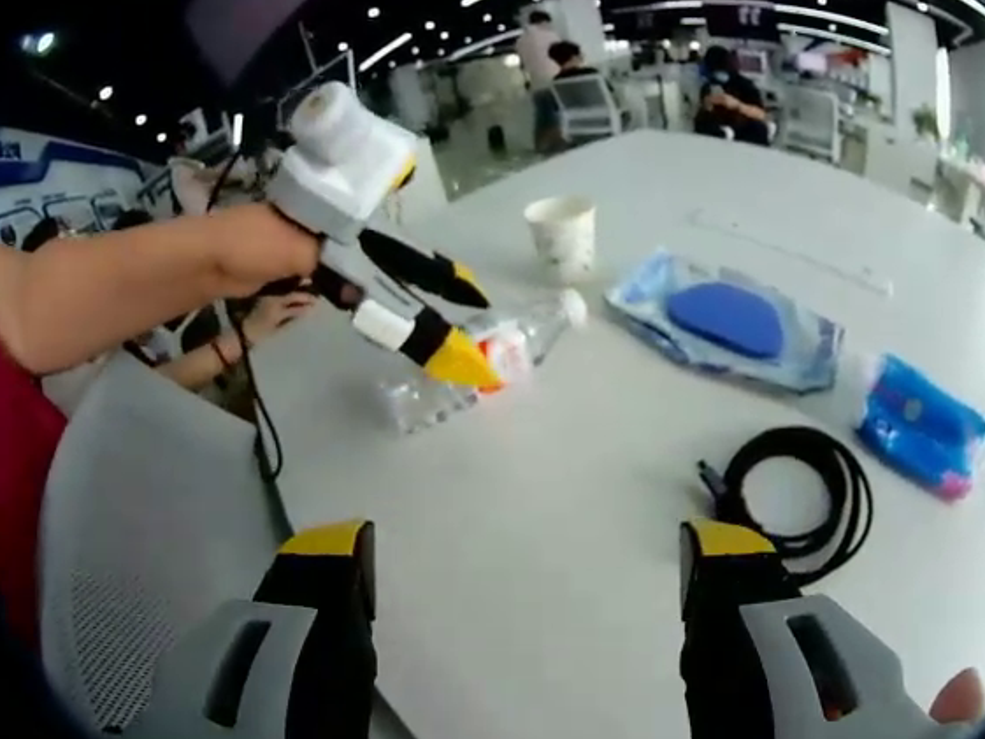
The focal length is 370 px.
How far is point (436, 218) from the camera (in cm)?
64.5
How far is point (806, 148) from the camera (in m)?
1.782
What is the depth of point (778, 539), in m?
0.154
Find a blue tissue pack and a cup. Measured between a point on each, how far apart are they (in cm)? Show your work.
Blue tissue pack: at (711, 318), depth ~ 28.5 cm
Cup: at (571, 230), depth ~ 33.1 cm
Gap in the image plane ~ 14.3 cm
Depth gap = 33.1 - 28.5 = 4.6 cm
Distance = sqrt(gap in the image plane**2 + depth gap**2) = sqrt(14.3**2 + 4.6**2) = 15.0 cm
